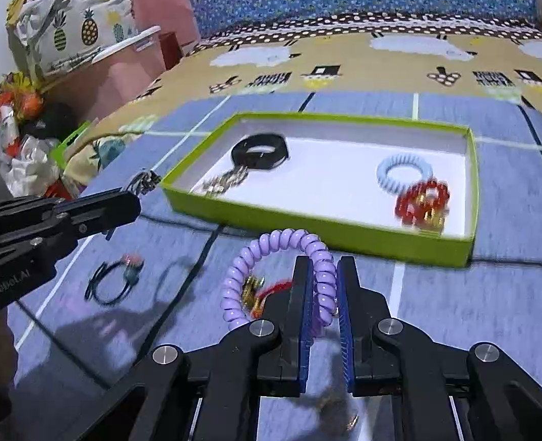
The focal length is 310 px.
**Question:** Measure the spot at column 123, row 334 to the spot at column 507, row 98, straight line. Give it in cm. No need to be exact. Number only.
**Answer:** 71

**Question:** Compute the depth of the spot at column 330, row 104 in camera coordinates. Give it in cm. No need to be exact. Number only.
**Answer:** 41

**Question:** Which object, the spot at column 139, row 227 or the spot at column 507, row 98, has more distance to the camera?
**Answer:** spot at column 507, row 98

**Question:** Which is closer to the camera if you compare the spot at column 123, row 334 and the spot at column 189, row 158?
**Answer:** spot at column 123, row 334

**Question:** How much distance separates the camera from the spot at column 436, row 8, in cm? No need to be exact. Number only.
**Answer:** 98

